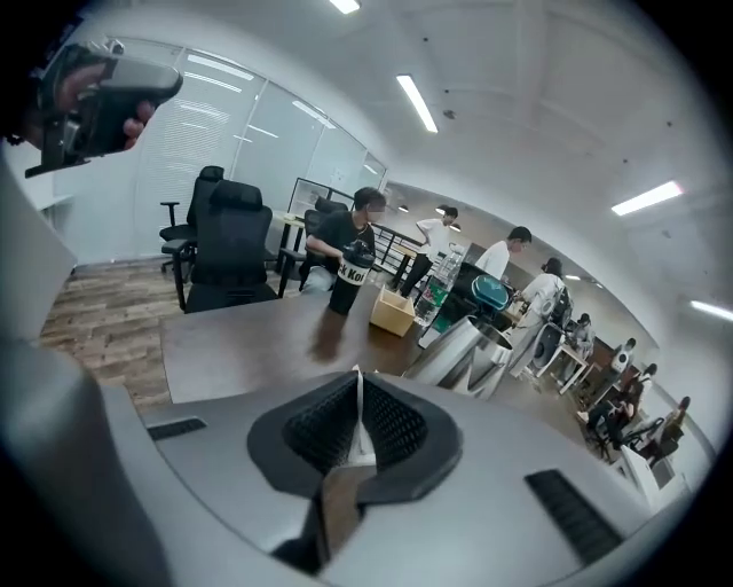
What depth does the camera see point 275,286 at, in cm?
197.3 cm
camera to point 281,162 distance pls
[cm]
197.9 cm
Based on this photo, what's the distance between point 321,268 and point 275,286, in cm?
104.2 cm
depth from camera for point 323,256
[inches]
47.7 in
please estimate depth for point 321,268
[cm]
126.5 cm
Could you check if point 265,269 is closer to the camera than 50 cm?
no
